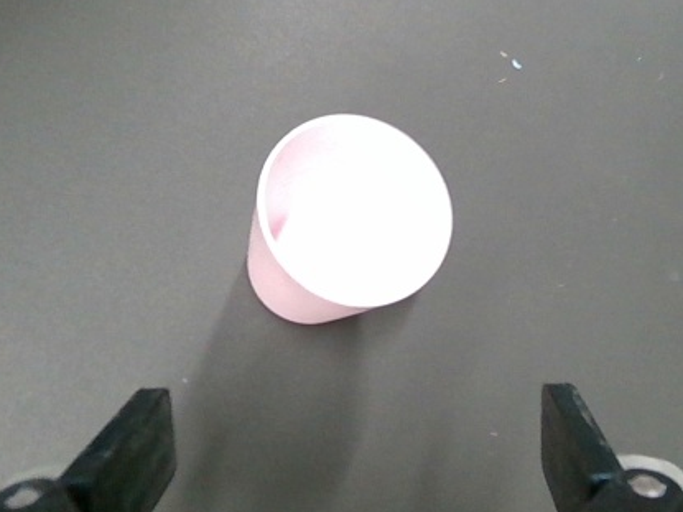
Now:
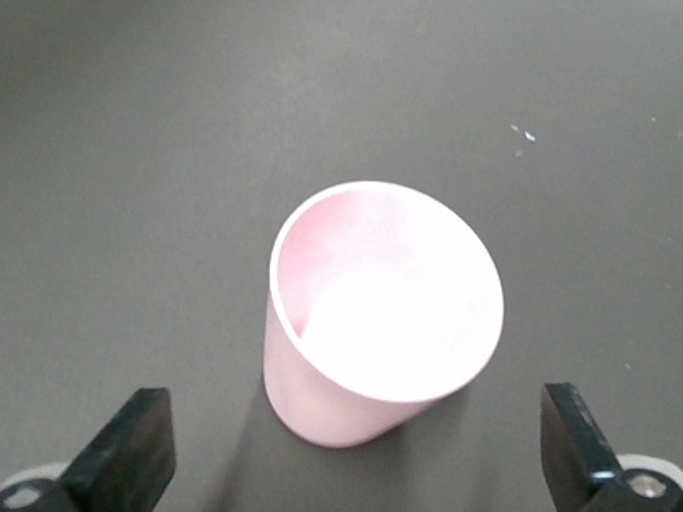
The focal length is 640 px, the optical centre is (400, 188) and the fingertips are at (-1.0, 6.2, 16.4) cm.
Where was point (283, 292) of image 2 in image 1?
[268, 199]
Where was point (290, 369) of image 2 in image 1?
[268, 266]
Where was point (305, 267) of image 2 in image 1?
[290, 178]
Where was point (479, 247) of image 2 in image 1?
[439, 184]
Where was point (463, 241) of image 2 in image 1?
[426, 178]
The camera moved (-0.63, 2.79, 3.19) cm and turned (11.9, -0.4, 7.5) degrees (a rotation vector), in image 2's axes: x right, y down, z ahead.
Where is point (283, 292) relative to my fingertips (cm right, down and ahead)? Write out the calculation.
Same point in image 1: (268, 199)
Lens distortion: small
Without the rotation = (268, 199) rotated by (-11.9, 0.4, -7.5) degrees = (280, 351)
Disparity in y = 351 - 292 = 59 px
Pixels from centre = 351 - 188 = 163 px
Depth = (focal length * move down - pixels from centre * move ahead) / disparity = (640 * 2.79 - 163 * 3.19) / 59 = (1785.6 - 519.97) / 59 = 1265.63 / 59 = 21.5 cm
Right of the camera = (x - centre x) * depth / focal length = (283 - 400) * 21.5 / 640 = -3.9 cm
Down from the camera = (y - centre y) * depth / focal length = (292 - 188) * 21.5 / 640 = 3.5 cm
From the fingertips = (right, down, depth) - fingertips = (-3.9, 3.5, 21.5) - (-1.0, 6.2, 16.4) = (-2.9, -2.7, 5.1) cm
Would closing now pinch that exact spot? no
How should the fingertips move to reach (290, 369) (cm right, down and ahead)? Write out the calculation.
Same point in image 1: (268, 266)
Lens distortion: small
Without the rotation = (268, 266) rotated by (-11.9, 0.4, -7.5) degrees = (287, 423)
Disparity in y = 423 - 369 = 54 px
Pixels from centre = 423 - 188 = 235 px
Depth = (focal length * move down - pixels from centre * move ahead) / disparity = (640 * 2.79 - 235 * 3.19) / 54 = (1785.6 - 749.65) / 54 = 1035.95 / 54 = 19.2 cm
Right of the camera = (x - centre x) * depth / focal length = (290 - 400) * 19.2 / 640 = -3.3 cm
Down from the camera = (y - centre y) * depth / focal length = (369 - 188) * 19.2 / 640 = 5.4 cm
From the fingertips = (right, down, depth) - fingertips = (-3.3, 5.4, 19.2) - (-1.0, 6.2, 16.4) = (-2.3, -0.8, 2.8) cm
Would closing now pinch that exact spot? no
